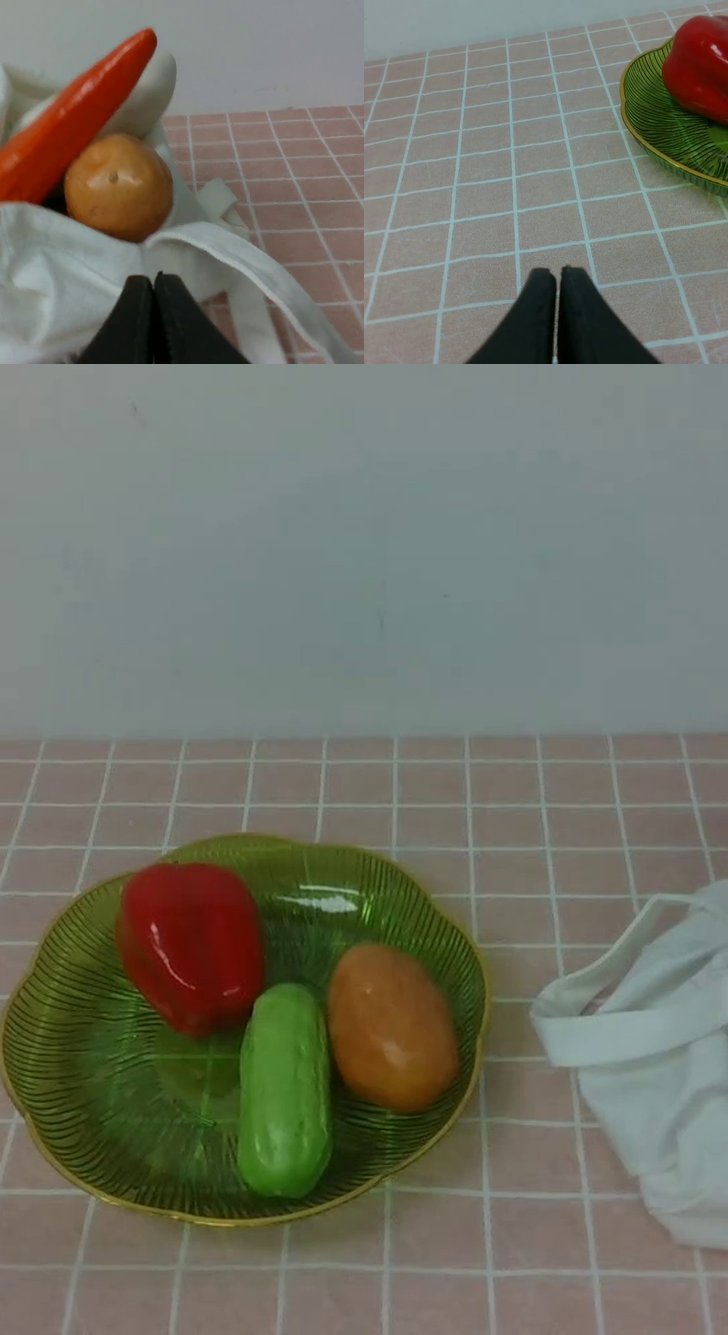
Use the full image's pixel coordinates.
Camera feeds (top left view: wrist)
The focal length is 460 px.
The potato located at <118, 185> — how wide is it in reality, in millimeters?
63
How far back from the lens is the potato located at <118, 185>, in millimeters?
246
